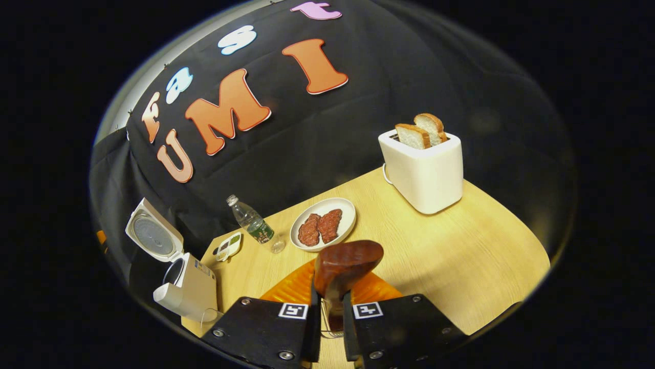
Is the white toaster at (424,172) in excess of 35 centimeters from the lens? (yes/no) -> no
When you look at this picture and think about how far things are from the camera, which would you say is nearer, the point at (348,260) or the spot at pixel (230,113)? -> point at (348,260)
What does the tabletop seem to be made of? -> Light-coloured wood, or a wood-look finish
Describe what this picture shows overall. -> A gripper with two black jaws holds a dark brown object over a table set with a toaster, a plate of reddish-brown food, a bottle and a white appliance with its lid open. Behind the table hangs a dark cloth with colourful letters reading "Fast UMI". The view is round and curved, like a fisheye lens.
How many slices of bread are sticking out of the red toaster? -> The toaster is white rather than red, and two slices of bread are sticking out of it.
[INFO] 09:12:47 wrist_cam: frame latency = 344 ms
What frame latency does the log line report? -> The log line reports a frame latency of 344 ms.
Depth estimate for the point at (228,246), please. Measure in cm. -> 57.2
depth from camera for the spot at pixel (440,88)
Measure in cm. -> 49.0
